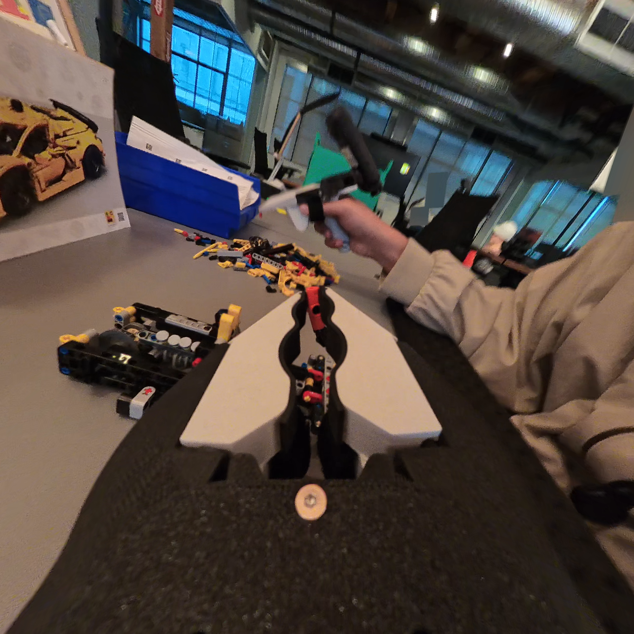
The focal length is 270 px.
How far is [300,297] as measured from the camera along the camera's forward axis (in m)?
0.124

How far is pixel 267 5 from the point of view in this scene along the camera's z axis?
438.0cm

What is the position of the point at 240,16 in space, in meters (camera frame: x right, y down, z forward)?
(-1.279, -5.030, 4.450)

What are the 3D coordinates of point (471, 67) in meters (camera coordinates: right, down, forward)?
(2.278, -3.682, 3.926)

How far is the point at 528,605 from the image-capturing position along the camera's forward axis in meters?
0.039

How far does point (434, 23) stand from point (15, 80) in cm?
557.3

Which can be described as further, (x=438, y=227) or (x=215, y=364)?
(x=438, y=227)

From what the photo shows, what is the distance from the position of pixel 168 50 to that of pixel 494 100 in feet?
15.565

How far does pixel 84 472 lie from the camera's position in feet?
0.455

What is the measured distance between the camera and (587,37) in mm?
2448

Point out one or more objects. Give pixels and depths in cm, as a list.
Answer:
- yellow car (51, 164): 28.2 cm
- beige sleeve (514, 326): 38.5 cm

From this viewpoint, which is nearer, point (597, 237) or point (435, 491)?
point (435, 491)

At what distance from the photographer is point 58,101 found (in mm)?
275

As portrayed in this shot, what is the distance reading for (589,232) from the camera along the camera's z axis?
4.763 metres

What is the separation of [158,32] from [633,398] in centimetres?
499.0

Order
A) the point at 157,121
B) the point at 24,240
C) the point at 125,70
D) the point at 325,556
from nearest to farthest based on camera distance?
1. the point at 325,556
2. the point at 24,240
3. the point at 125,70
4. the point at 157,121

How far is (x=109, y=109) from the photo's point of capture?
33.9 centimetres

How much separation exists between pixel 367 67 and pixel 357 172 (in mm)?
6017
